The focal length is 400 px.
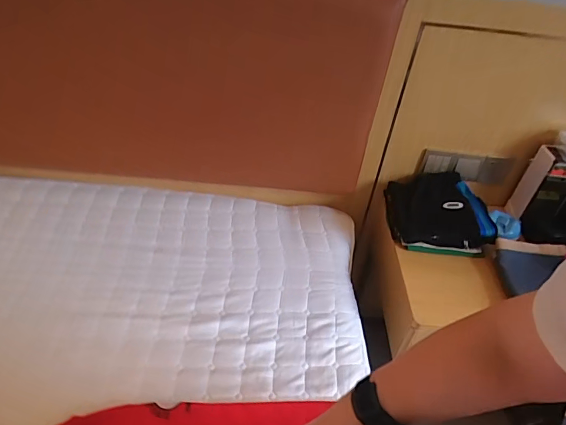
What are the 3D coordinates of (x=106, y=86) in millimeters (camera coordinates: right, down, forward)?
(-431, -308, 990)

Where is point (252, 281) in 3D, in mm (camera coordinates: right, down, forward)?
(-77, 176, 1032)

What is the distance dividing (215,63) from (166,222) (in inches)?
18.49

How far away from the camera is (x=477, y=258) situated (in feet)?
3.529

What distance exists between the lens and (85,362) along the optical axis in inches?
32.40

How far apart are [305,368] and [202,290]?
0.315m

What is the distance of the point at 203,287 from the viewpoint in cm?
101.0

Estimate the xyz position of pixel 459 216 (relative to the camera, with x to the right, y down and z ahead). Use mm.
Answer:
(476, 10, 1090)

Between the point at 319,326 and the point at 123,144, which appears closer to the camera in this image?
the point at 319,326

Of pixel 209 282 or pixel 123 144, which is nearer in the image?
pixel 209 282

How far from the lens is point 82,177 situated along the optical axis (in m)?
1.225

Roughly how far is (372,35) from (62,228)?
0.925 meters

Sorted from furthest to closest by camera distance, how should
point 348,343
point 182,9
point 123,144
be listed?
point 123,144 > point 348,343 > point 182,9

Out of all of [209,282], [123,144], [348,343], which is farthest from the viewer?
[123,144]

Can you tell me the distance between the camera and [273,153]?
1.160 metres

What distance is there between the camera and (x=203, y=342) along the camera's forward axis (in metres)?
0.896

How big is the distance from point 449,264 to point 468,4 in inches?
24.06

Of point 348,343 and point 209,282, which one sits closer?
point 348,343

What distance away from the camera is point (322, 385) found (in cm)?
83.8

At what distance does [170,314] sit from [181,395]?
19.7 cm

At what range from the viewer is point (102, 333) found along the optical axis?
88.8cm

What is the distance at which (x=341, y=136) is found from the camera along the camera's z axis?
3.687 ft

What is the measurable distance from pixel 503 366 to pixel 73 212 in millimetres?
1108
